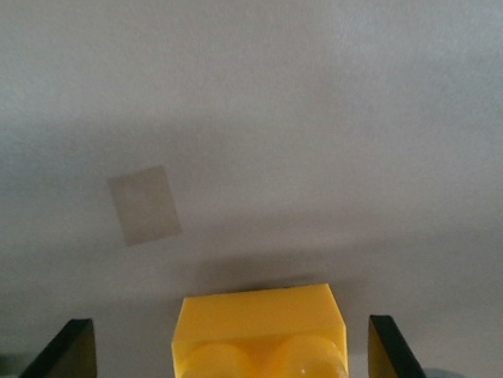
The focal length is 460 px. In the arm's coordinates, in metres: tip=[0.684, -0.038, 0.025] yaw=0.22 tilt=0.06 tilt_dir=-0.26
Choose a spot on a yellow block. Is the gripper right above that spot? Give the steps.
Yellow block: pixel (257, 351)
Where the gripper would land: (234, 317)
Error right in the picture ≈ 0.008 m
Error up in the picture ≈ -0.008 m
Picture right, in the arm's axes = (cos(yaw), sin(yaw)) = (cos(0.22), sin(0.22)) = (0.976, 0.218)
Picture up, in the arm's axes = (-sin(yaw), cos(yaw)) = (-0.218, 0.976)
Move = error right × picture right + error up × picture up = 0.008 × (0.976, 0.218) + (-0.008) × (-0.218, 0.976) = (0.010, -0.006) m
Goal = tip + move = (0.684, -0.038) + (0.010, -0.006) = (0.694, -0.044) m
Length of the move = √(0.010² + (-0.006)²) = 0.012 m
Lined up (within 0.02 m)? 0.012 < 0.02, so yes
